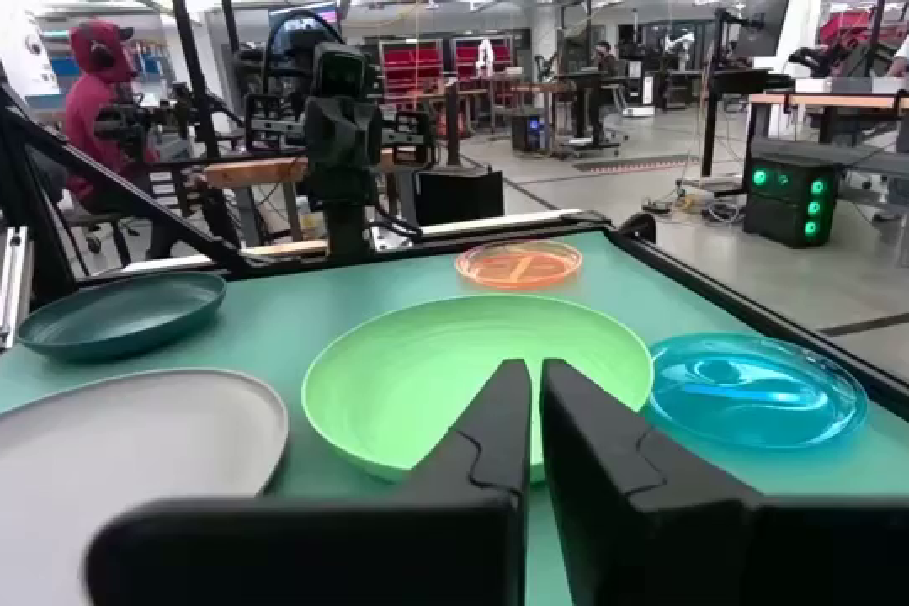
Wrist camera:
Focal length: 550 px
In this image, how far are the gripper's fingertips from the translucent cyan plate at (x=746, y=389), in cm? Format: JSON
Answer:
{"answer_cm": 34.8}
